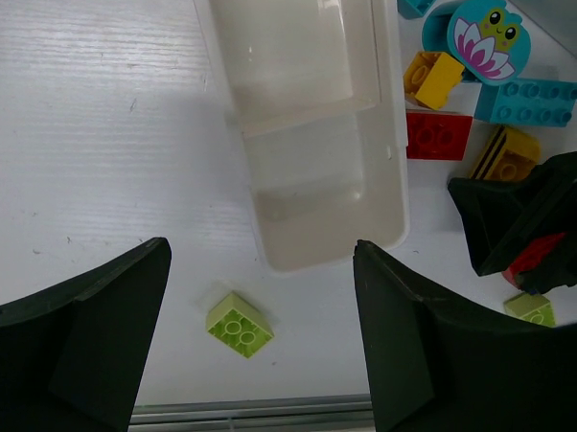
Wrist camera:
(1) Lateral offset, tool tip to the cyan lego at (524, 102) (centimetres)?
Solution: The lateral shift required before the jaws line up with the cyan lego at (524, 102) is 18.4 cm to the right.
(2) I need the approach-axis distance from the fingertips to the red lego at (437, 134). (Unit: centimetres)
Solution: The forward offset of the red lego at (437, 134) from the gripper's fingertips along the tool axis is 12.3 cm.
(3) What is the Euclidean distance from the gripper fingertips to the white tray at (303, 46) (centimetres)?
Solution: The Euclidean distance from the gripper fingertips to the white tray is 15.6 cm.
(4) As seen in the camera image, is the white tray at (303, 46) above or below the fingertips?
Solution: In the camera image, the white tray at (303, 46) is above the fingertips.
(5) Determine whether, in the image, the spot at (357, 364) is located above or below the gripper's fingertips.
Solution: The spot at (357, 364) appears below the gripper's fingertips in the image.
